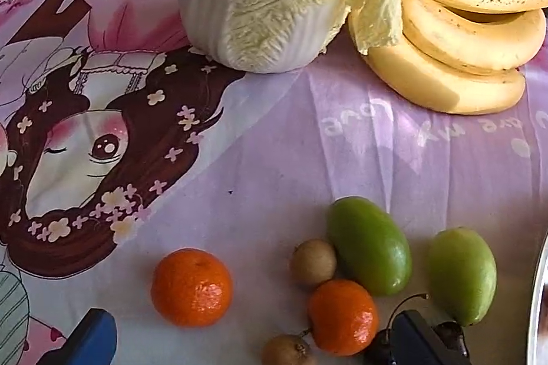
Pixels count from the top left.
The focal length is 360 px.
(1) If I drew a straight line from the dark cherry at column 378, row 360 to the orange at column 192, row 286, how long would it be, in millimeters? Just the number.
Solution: 96
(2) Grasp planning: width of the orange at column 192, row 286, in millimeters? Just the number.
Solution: 38
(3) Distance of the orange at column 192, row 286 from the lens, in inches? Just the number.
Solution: 6.3
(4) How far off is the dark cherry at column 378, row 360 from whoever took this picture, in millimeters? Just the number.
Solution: 156
